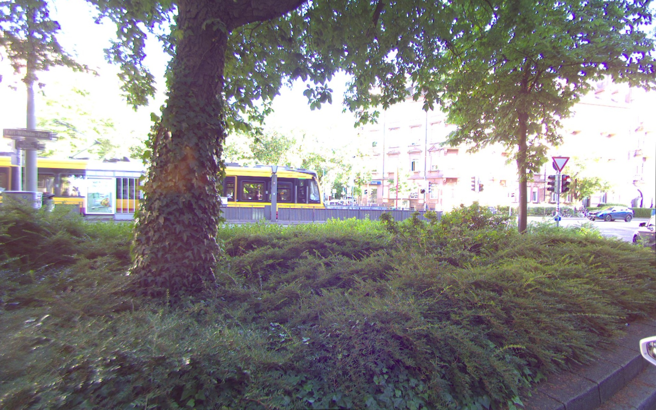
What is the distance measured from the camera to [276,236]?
243 inches

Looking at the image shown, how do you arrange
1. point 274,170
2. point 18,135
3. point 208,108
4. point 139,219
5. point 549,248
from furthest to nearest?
point 274,170 > point 18,135 > point 549,248 > point 208,108 > point 139,219

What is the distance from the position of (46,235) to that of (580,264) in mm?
7116

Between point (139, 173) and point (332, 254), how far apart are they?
2.91 metres

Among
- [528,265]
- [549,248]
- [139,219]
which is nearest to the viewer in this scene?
[139,219]

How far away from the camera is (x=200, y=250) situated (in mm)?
3493

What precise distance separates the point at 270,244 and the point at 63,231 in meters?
2.90

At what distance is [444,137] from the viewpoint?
1200 centimetres

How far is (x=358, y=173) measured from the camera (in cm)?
4765

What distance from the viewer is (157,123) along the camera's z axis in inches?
129

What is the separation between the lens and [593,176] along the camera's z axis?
4190cm

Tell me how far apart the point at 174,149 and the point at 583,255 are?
19.0 ft

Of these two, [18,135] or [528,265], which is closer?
[528,265]

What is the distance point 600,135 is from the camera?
4970cm

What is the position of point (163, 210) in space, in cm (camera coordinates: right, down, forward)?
(-161, 3, 325)

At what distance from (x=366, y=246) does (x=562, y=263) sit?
2.71 meters

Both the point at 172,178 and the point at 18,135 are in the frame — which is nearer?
the point at 172,178

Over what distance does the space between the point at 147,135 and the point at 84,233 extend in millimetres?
3021

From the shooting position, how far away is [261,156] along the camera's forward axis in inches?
1457

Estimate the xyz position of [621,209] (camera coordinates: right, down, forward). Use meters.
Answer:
(31.51, 0.26, 36.44)

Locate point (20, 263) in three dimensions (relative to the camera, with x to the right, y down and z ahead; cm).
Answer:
(-385, 66, 418)

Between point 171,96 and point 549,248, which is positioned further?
point 549,248

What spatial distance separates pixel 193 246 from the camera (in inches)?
134
